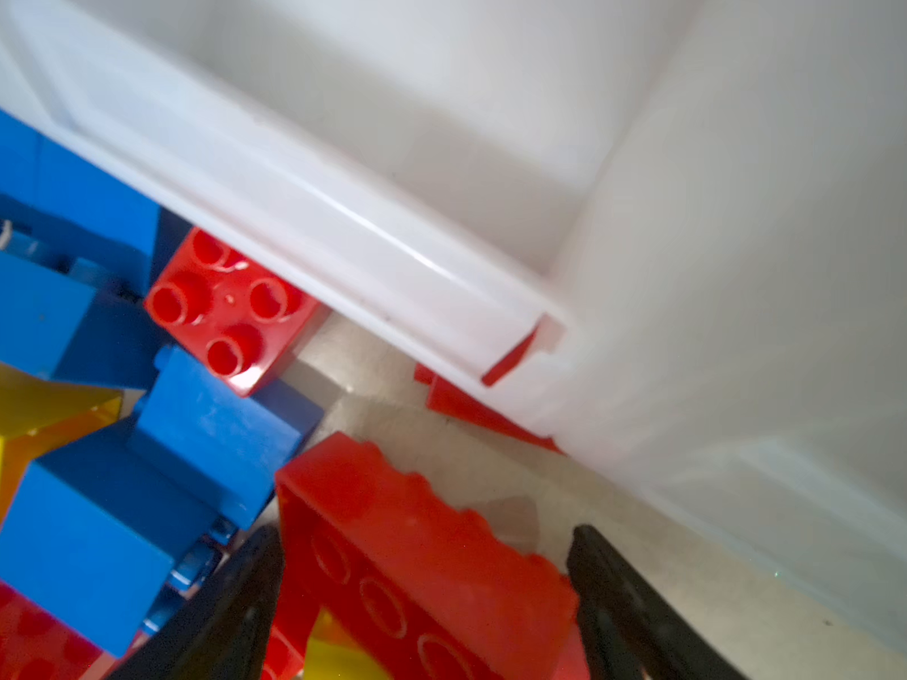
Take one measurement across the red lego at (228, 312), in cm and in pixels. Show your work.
Actual size ~ 3.4 cm
Endpoints: (164, 268), (287, 354)
Size in the image = sqrt((287 - 164)**2 + (354 - 268)**2) = 150 px
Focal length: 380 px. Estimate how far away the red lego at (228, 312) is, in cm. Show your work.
Distance = focal length * actual size / size in the image = 380 * 3.4 / 150 = 8.6 cm
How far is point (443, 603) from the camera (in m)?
0.077
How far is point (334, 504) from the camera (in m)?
0.086
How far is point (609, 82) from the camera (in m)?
0.090
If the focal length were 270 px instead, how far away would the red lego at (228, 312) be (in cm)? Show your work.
Distance = focal length * actual size / size in the image = 270 * 3.4 / 150 = 6.1 cm
